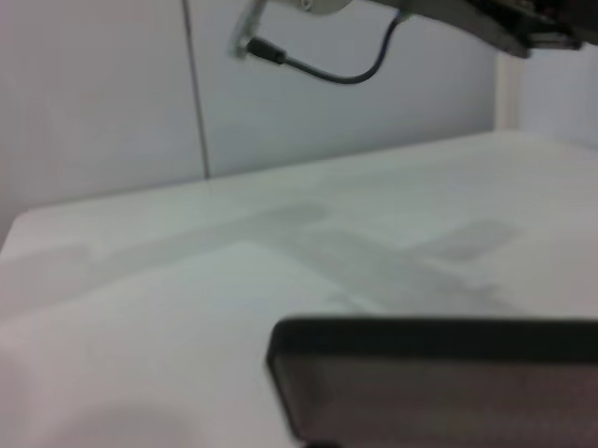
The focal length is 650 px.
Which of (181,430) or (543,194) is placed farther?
(543,194)

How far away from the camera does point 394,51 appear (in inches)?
29.51

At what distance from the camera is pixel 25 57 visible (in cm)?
63.5

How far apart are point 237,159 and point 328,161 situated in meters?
0.108

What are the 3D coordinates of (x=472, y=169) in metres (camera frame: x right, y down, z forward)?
(0.181, -0.057, 0.683)

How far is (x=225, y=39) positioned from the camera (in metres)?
0.682

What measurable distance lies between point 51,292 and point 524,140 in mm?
547

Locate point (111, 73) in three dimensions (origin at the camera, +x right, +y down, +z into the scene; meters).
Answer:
(-0.191, -0.154, 0.664)

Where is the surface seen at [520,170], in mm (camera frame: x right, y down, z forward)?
(223, -54, 663)

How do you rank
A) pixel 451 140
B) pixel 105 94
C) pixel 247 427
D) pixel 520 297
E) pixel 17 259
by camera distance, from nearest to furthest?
pixel 247 427
pixel 520 297
pixel 17 259
pixel 105 94
pixel 451 140

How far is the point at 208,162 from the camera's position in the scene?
0.736 metres

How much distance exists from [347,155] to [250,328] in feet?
1.369

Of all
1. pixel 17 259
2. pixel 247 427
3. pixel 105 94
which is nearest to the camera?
pixel 247 427

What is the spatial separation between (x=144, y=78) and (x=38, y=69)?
10.2 cm

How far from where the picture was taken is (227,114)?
0.719 metres

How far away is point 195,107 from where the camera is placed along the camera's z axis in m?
0.705

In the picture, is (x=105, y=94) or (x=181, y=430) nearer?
(x=181, y=430)

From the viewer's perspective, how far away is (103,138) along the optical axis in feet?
2.259

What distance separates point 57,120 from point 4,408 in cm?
39.2

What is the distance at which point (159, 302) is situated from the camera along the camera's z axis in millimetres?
451

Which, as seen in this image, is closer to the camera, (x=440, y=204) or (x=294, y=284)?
(x=294, y=284)

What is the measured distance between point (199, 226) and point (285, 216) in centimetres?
8.0

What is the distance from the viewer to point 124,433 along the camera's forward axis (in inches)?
12.49
